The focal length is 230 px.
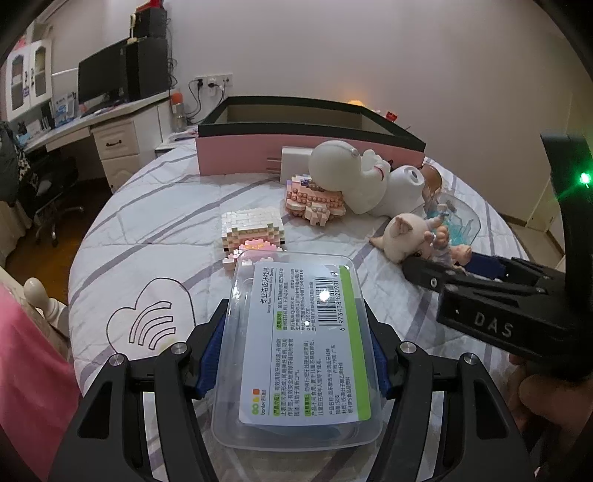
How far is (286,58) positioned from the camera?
3.325ft

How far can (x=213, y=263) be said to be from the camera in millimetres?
146

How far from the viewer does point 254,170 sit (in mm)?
243

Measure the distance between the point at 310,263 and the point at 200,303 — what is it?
68mm

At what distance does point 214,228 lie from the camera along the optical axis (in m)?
0.17

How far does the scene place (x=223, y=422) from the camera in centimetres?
5.6

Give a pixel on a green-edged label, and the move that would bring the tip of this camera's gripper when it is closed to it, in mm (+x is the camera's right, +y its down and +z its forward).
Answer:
[302,345], offset (4, 2, -53)

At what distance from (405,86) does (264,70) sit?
89.6 cm

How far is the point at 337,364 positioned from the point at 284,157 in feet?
0.64

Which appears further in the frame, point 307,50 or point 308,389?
point 307,50

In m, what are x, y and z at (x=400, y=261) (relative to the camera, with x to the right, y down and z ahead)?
(0.083, 0.014, 0.160)

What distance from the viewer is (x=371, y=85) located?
43.53 inches

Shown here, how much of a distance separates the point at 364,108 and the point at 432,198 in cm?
29.1

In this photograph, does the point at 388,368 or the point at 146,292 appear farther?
the point at 146,292

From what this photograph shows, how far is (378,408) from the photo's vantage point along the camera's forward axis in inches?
2.40

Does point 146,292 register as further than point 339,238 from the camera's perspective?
No

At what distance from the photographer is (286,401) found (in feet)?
0.20

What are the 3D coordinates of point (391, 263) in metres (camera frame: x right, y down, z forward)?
(0.077, 0.015, 0.163)

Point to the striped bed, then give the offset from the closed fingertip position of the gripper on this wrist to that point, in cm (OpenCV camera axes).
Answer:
(167, 223), offset (-10.3, -5.2, 4.0)
